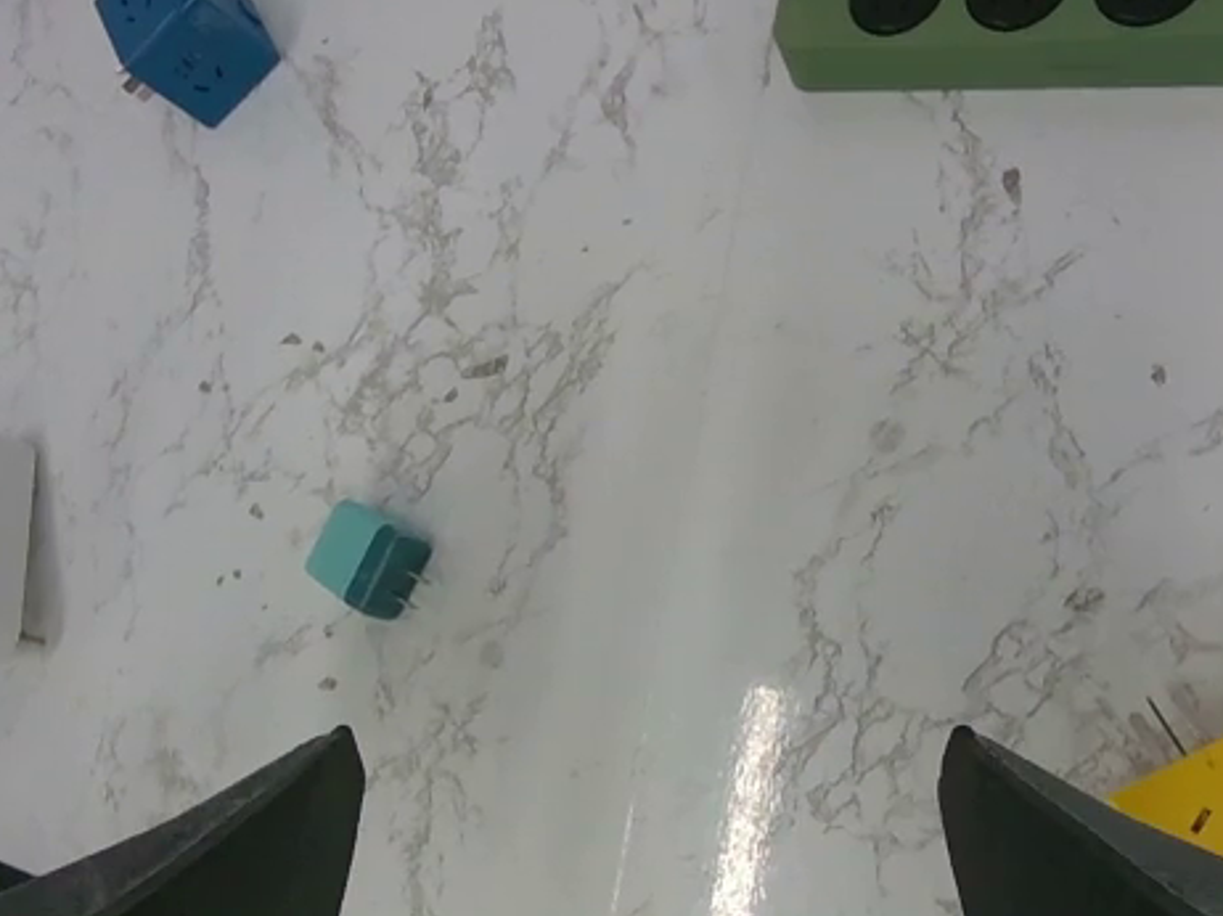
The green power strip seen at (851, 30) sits 399 millimeters from the camera.
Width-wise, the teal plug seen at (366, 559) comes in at 49 millimeters.
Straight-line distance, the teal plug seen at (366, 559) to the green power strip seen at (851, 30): 295 millimeters.
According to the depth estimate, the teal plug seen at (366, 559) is 463 millimeters from the camera.
